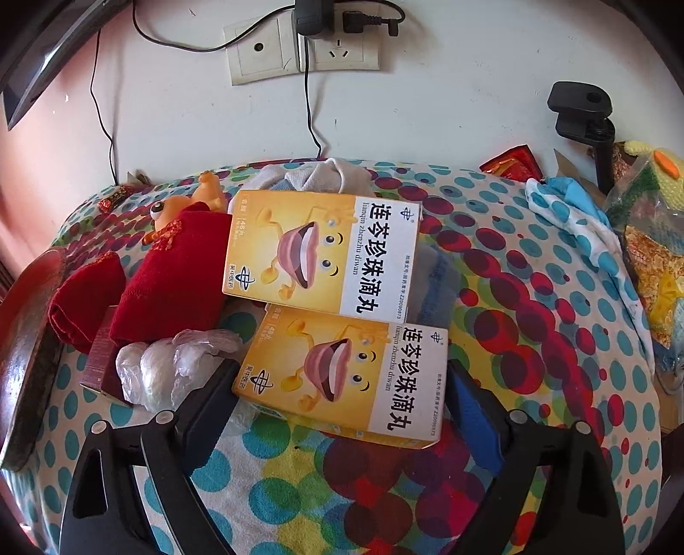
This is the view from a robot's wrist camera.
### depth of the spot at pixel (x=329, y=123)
25.8 centimeters.

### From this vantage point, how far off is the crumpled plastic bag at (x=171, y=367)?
9.3 centimeters.

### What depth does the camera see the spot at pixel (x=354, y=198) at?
10.3 centimeters.

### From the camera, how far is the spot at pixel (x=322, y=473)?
9.7 centimeters.

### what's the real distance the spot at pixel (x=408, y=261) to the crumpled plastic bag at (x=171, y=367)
10.9 centimeters.

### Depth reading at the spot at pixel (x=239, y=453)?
10.2 centimeters.

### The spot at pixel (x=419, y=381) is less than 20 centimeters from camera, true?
Yes.

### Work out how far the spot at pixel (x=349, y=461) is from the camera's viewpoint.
10.0 centimeters.

